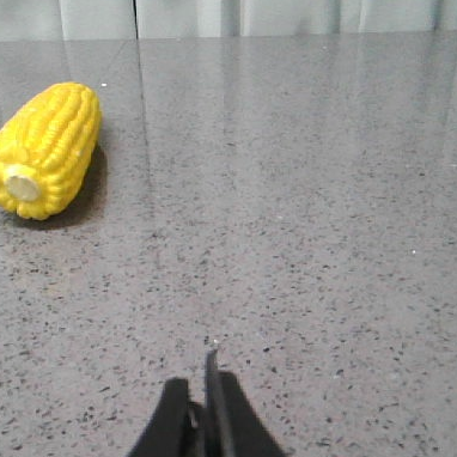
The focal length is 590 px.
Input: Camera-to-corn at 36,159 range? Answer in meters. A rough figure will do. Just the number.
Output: 0.30
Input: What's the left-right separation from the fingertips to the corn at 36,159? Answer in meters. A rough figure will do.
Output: 0.08 left
